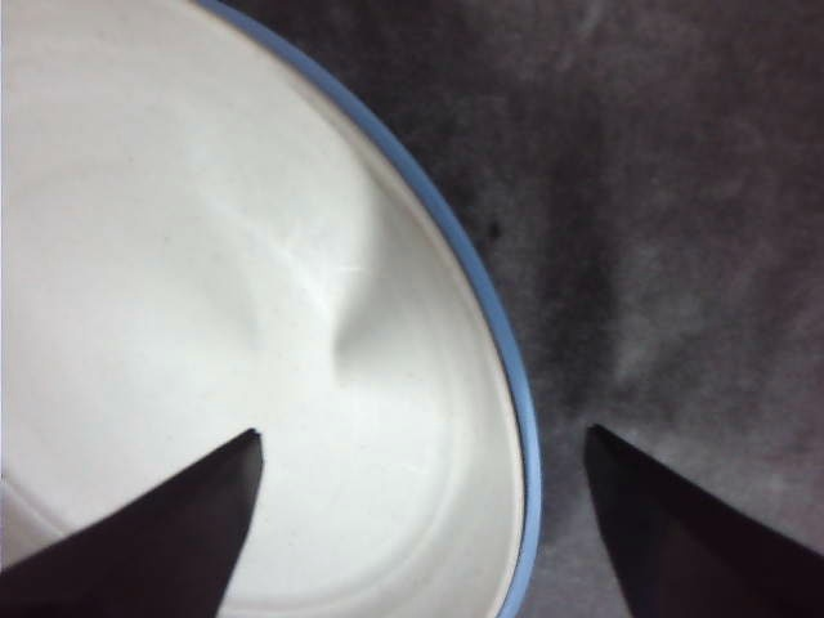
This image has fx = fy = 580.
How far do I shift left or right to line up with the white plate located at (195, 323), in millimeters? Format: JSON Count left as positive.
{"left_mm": 62}
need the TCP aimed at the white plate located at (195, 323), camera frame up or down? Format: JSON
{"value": "up"}
